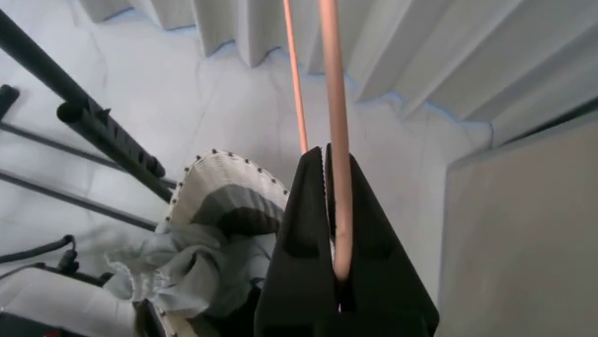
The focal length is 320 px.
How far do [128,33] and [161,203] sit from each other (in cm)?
65.9

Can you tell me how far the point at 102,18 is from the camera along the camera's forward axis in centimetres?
115.1

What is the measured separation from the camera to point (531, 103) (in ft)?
3.359

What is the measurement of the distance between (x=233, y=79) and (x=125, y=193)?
537 millimetres

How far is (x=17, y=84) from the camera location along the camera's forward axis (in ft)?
3.477

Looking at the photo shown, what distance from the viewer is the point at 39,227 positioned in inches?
37.38

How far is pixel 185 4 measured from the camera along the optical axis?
3.534 feet

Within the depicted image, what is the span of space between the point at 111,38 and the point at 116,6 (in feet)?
0.378

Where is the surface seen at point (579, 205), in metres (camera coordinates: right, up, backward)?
(0.644, -0.084, -0.724)

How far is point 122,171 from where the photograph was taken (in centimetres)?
102.6

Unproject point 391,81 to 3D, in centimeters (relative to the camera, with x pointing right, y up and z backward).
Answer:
(31.7, 30.0, -109.9)

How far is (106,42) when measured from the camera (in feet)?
3.747

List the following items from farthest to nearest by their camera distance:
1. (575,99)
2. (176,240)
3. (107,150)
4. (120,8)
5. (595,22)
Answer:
1. (120,8)
2. (575,99)
3. (595,22)
4. (176,240)
5. (107,150)

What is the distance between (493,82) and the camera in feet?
3.232

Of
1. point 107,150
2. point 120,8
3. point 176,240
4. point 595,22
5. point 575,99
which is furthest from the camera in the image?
point 120,8

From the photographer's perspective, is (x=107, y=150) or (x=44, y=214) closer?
(x=107, y=150)

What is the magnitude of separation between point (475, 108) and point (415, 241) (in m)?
0.518

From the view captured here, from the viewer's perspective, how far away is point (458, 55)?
882 mm

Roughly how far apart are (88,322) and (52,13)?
3.677 ft

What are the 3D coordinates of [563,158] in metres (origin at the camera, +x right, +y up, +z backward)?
(0.668, 0.025, -0.796)

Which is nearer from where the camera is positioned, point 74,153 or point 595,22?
point 595,22

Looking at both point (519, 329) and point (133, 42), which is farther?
point (133, 42)

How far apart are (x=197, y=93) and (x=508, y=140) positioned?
3.793 ft
